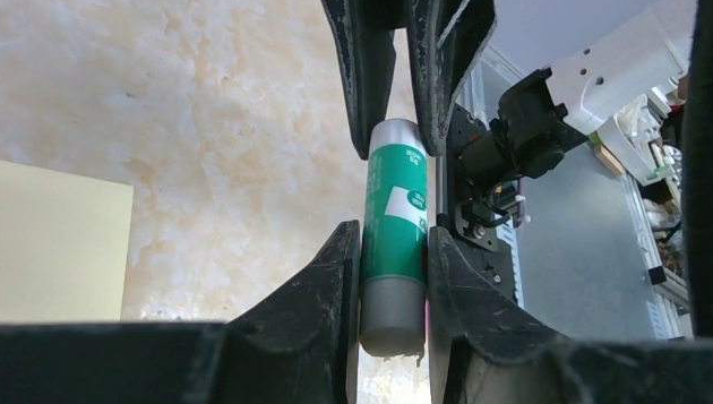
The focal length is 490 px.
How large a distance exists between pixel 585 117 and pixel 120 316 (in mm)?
408

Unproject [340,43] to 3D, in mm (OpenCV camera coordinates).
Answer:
(-5, -55, 167)

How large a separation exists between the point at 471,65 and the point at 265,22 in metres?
0.334

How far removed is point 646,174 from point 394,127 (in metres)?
1.024

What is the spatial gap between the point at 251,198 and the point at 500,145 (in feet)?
0.920

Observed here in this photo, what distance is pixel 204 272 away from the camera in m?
0.330

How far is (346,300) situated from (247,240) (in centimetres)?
26.7

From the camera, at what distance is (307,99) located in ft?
1.521

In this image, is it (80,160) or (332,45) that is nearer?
(80,160)

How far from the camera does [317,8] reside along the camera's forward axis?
0.535m

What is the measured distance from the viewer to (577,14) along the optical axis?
73.0 cm

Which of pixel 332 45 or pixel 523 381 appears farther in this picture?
pixel 332 45

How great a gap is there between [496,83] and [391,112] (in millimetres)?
290

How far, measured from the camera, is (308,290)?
0.095 metres

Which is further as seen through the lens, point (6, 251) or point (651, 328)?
point (651, 328)

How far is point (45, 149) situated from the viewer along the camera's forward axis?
299 millimetres

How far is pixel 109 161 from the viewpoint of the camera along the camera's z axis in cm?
32.0

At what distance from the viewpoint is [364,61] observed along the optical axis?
171mm

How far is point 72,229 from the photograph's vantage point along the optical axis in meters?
0.291

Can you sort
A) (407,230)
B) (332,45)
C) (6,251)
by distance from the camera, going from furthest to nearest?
(332,45) > (6,251) > (407,230)

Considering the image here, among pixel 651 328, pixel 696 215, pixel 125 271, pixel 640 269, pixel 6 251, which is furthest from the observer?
pixel 640 269

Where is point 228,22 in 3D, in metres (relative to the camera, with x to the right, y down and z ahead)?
(-0.114, -0.161, 0.438)

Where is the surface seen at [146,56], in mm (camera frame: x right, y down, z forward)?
(-156, -109, 370)
